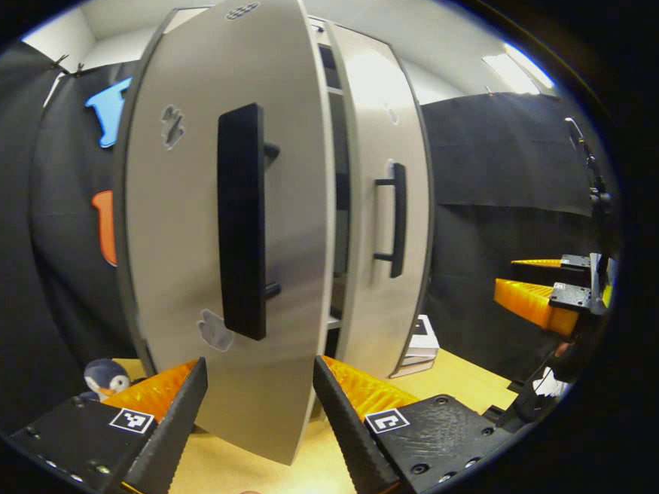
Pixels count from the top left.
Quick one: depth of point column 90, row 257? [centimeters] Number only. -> 48.5
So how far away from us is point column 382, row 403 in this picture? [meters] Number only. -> 0.095
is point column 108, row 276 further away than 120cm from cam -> no
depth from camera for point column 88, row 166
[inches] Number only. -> 17.3
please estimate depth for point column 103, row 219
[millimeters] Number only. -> 504
